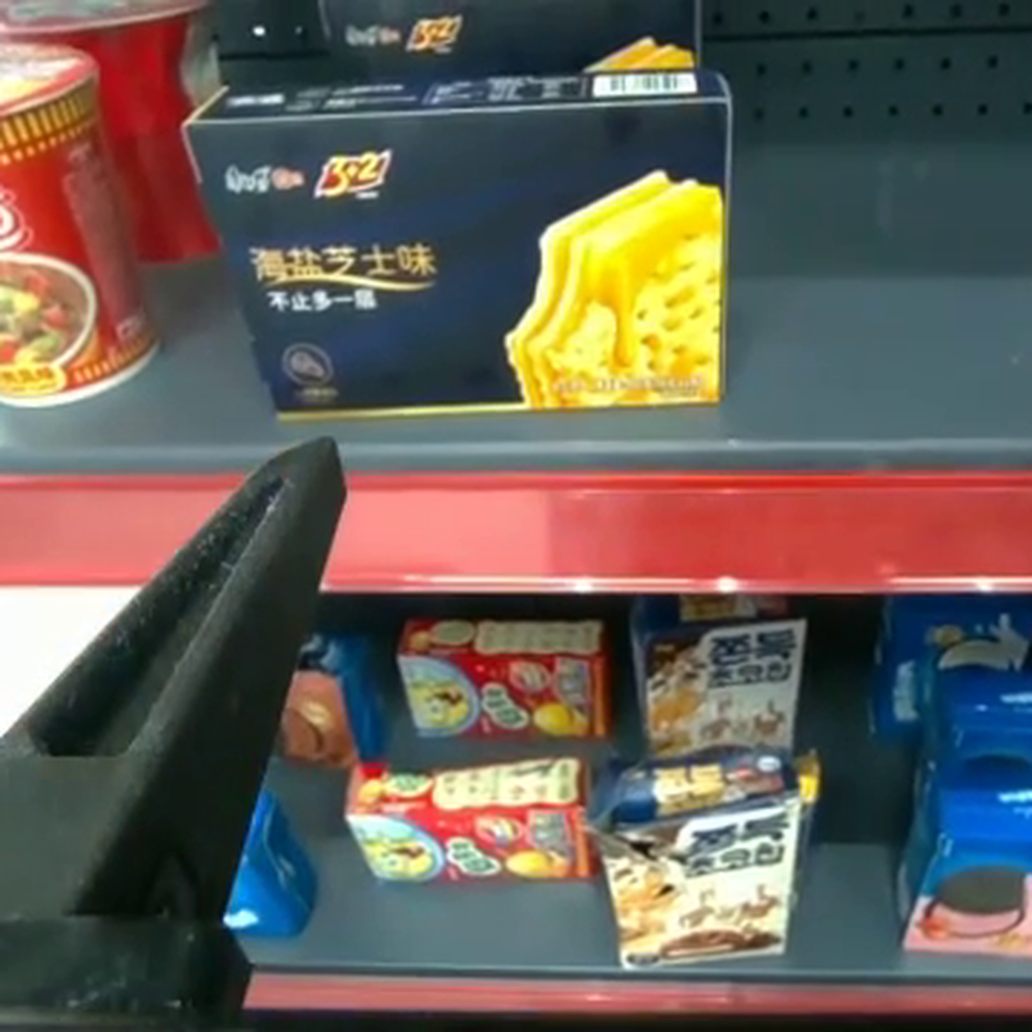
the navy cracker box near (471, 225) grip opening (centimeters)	10.7
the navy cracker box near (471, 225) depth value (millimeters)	286
